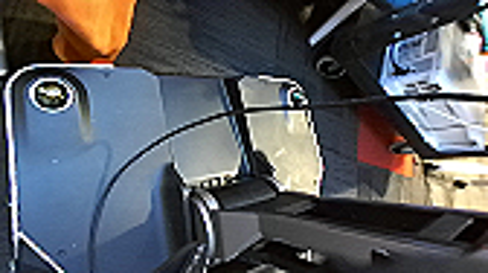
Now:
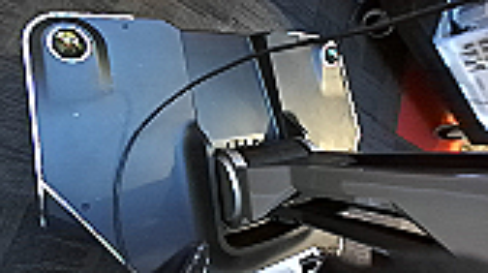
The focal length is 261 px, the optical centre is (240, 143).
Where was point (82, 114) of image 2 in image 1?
[62, 161]
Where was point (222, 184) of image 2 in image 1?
[195, 224]
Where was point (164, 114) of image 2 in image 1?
[143, 159]
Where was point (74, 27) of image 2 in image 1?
[57, 79]
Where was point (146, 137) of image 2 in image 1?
[125, 181]
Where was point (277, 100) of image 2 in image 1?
[248, 140]
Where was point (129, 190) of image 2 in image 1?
[106, 234]
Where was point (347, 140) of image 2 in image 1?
[311, 174]
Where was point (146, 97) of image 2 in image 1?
[125, 142]
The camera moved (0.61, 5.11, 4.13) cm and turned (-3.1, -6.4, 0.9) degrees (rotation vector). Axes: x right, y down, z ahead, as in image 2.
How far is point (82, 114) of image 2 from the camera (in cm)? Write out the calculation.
Match in image 1: (62, 161)
Lens distortion: small
With the camera's turn undone = (62, 161) rotated by (3.1, 6.4, -0.9) degrees = (102, 149)
Parallax in y = 149 - 114 = 35 px
Pixels from centre = 149 - 143 = 6 px
Depth = (focal length × move down - pixels from centre × move ahead) / parallax = (261 × 5.11 - 6 × 4.13) / 35 = (1333.71 - 24.78) / 35 = 1308.93 / 35 = 37.4 cm
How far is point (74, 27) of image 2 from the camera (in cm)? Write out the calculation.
Match in image 1: (57, 79)
Lens distortion: small
With the camera's turn undone = (57, 79) rotated by (3.1, 6.4, -0.9) degrees = (94, 71)
Parallax in y = 71 - 27 = 44 px
Pixels from centre = 71 - 143 = -72 px
Depth = (focal length × move down - pixels from centre × move ahead) / parallax = (261 × 5.11 - (-72) × 4.13) / 44 = (1333.71 - (-297.36)) / 44 = 1631.07 / 44 = 37.1 cm
